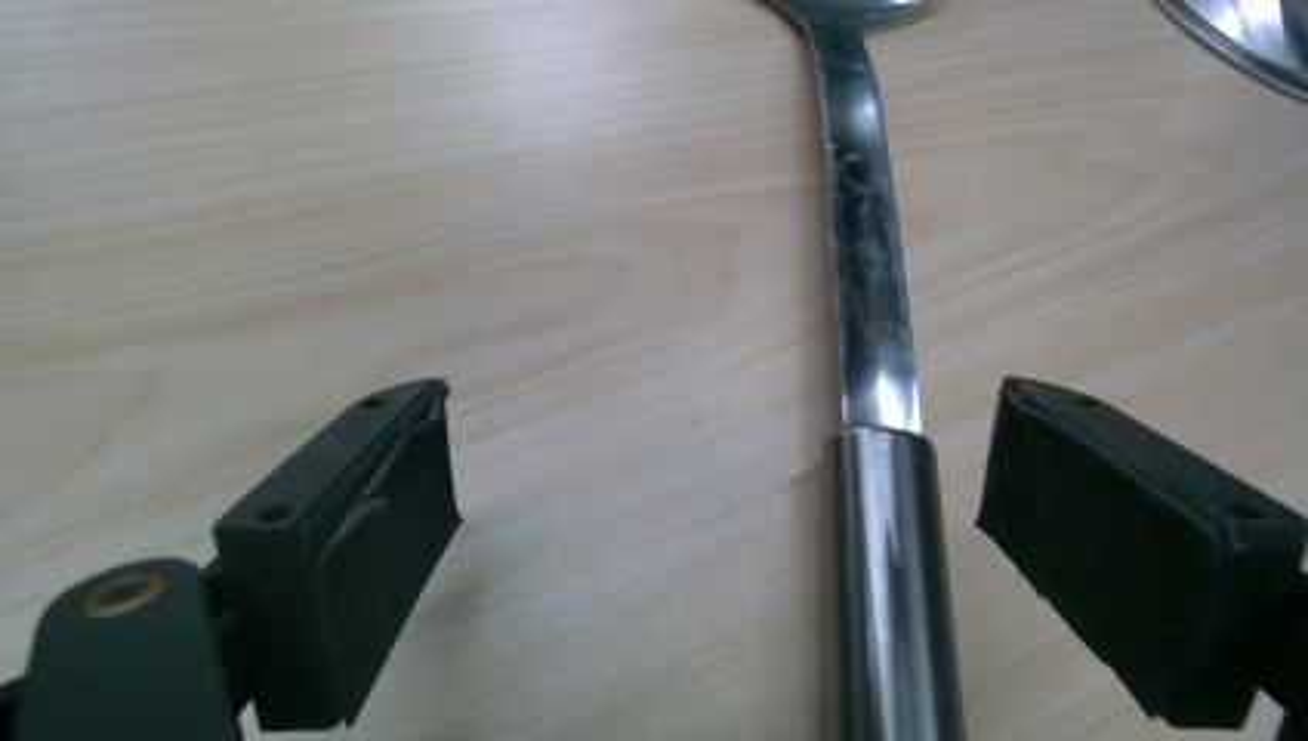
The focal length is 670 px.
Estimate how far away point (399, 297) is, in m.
0.144
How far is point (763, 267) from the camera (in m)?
0.162
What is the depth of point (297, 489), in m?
0.066
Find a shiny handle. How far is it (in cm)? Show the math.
Pixel: (893, 693)
Endpoints: (837, 583), (945, 583)
Size in pixels = 945 - 837 = 108 px
Actual size ≈ 1.9 cm
Distance = focal length × actual size / size in pixels = 670 × 1.9 / 108 = 11.8 cm
